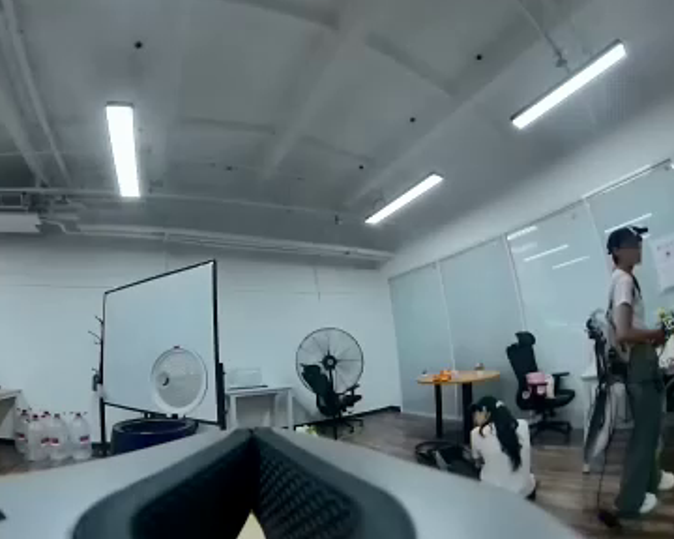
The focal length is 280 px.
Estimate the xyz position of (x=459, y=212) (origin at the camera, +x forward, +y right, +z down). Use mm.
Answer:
(4237, 1828, -842)

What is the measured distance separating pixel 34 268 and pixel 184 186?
8.175 feet

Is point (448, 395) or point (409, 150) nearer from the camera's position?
point (409, 150)

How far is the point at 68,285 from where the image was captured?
2.565 meters

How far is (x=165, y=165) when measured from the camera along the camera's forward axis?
10.566ft

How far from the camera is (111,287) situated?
2894 millimetres

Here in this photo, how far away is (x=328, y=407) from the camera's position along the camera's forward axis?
3.583 metres

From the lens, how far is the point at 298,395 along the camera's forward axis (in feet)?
12.673

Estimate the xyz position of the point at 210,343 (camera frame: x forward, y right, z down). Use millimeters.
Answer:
(1315, -639, 383)

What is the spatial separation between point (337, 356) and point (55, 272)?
3.851 metres

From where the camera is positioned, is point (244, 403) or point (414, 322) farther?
point (414, 322)

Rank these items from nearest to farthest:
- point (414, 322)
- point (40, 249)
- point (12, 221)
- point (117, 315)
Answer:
point (117, 315) < point (12, 221) < point (40, 249) < point (414, 322)

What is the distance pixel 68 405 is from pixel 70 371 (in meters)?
0.427

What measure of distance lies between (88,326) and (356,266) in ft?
14.387

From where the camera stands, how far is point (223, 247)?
3.983 metres

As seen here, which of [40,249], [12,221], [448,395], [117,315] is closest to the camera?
[117,315]

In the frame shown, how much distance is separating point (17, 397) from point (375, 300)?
563.5 cm

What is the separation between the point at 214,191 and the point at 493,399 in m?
4.314

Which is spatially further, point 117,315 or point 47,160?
point 47,160

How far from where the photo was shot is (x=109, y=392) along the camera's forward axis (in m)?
1.461

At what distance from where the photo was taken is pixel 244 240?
3645mm

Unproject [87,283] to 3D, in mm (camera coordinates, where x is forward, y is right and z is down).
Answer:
(2717, -3186, 130)

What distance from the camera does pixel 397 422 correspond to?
4011mm
